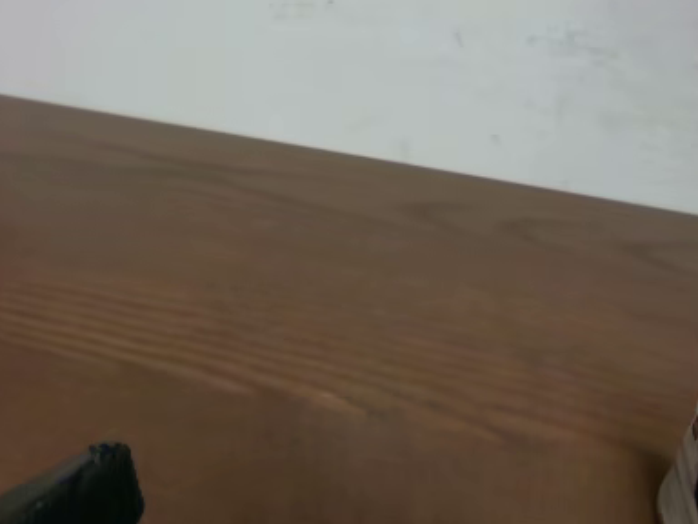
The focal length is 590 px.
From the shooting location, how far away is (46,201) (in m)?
0.49

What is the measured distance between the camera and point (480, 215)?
0.53 m

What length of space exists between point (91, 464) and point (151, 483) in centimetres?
21.2

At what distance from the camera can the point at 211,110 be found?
63.3 centimetres

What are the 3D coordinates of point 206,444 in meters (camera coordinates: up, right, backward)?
(-0.090, -0.070, -0.300)

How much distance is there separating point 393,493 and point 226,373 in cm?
11.8

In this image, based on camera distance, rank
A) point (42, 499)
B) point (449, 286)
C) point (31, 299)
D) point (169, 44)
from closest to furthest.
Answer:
point (42, 499), point (31, 299), point (449, 286), point (169, 44)

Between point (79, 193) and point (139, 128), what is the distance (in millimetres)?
150

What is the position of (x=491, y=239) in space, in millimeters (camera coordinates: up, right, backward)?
(20, 123, -496)

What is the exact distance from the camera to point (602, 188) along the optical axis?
0.58m

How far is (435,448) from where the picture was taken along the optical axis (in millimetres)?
306

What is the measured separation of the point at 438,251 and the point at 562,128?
0.20m

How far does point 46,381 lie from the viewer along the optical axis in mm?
329

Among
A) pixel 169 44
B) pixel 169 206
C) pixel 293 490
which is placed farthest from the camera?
pixel 169 44

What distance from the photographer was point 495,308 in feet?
1.36

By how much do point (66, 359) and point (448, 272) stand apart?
260mm

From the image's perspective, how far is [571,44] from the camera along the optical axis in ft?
1.70

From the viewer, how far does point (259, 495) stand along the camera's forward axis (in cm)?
27.6

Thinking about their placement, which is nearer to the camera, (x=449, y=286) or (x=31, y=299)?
(x=31, y=299)

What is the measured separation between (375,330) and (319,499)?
13.0 cm

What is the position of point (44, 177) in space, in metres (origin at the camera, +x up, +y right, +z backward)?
(0.072, -0.256, -0.524)

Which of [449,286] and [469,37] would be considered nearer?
[449,286]
